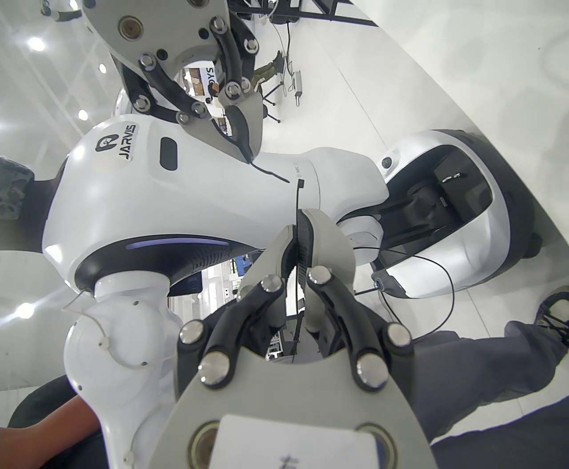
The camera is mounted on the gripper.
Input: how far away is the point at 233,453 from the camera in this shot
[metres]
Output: Approximately 0.042 m.
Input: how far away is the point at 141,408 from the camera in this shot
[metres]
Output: Approximately 0.207 m.
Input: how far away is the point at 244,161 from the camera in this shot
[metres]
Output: Approximately 0.156 m.
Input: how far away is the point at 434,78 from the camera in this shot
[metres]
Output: Approximately 0.308 m.
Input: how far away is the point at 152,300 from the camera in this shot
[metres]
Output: Approximately 0.279 m.
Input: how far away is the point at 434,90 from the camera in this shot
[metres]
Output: Approximately 1.010 m.
